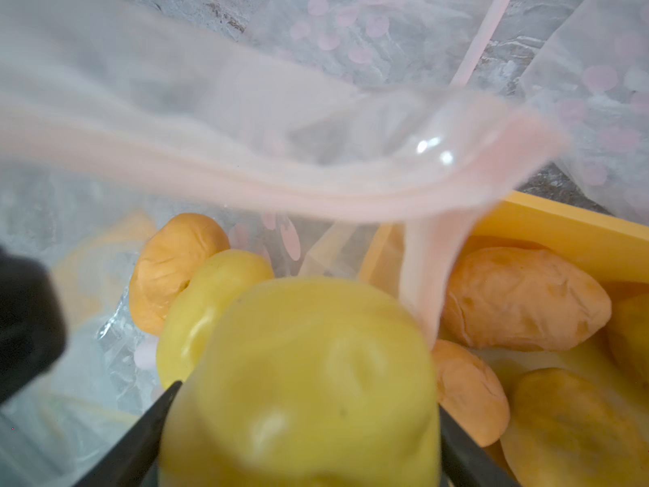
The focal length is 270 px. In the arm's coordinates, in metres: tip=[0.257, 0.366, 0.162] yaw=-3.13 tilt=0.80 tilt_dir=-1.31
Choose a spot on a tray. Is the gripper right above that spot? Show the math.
Tray: at (578, 235)
Spot straight below the gripper: (338, 358)
Gap right in the image ~ 0.151 m
Gap up in the image ~ 0.071 m
Image right, in the arm's axes = (cos(yaw), sin(yaw)) = (cos(-3.13), sin(-3.13)) = (-1.000, -0.012)
Image up, in the arm's axes = (-sin(yaw), cos(yaw)) = (0.012, -1.000)
Move = gap right * image right + gap up * image up = 0.151 * (-1.000, -0.012) + 0.071 * (0.012, -1.000) = (-0.150, -0.073) m
New position = tip + move = (0.257, 0.366) + (-0.150, -0.073) = (0.107, 0.293) m
Distance to move = sqrt((-0.150)**2 + (-0.073)**2) = 0.167 m
Lined up (within 0.02 m)? 0.167 >= 0.02, so no
